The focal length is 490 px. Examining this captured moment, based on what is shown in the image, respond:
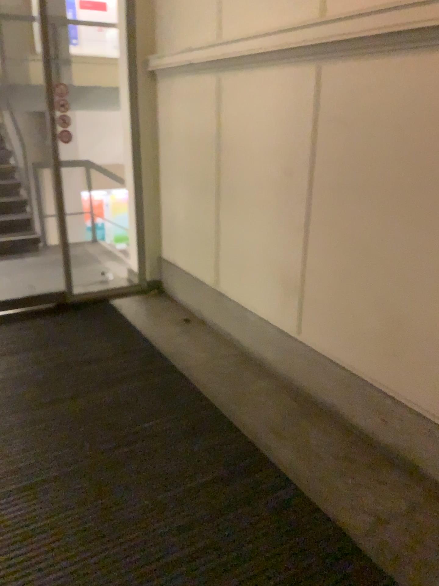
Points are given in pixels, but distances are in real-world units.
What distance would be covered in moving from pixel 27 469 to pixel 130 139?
2.90 meters

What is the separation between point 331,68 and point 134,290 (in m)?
2.60

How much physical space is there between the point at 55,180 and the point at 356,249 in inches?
93.1

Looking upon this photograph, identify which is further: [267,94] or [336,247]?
[267,94]

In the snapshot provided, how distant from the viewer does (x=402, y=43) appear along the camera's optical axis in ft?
6.00

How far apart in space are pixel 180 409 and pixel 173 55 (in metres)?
2.36

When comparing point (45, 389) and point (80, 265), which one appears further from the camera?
point (80, 265)

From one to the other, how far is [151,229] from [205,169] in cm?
115

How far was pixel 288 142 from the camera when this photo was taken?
2.50 m

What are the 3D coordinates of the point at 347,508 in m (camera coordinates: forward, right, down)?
(1.90, 0.50, 0.86)

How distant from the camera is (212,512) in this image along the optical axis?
1894 millimetres

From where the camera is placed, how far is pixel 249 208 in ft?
9.54

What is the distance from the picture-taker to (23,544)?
5.74 feet

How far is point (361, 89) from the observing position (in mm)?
2025

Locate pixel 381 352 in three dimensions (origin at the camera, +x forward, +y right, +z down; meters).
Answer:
(2.16, 0.72, 0.29)

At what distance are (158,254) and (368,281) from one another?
2455 mm

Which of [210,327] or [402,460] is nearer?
[402,460]

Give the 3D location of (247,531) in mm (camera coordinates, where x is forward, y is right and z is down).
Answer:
(1809, 105, 901)

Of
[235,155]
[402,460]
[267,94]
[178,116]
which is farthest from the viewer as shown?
[178,116]

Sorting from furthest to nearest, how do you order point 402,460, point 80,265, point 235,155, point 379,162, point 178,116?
point 80,265, point 178,116, point 235,155, point 402,460, point 379,162

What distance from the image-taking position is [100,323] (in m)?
3.62

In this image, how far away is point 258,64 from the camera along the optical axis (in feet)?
8.57

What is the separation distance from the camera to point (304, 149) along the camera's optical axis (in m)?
2.40
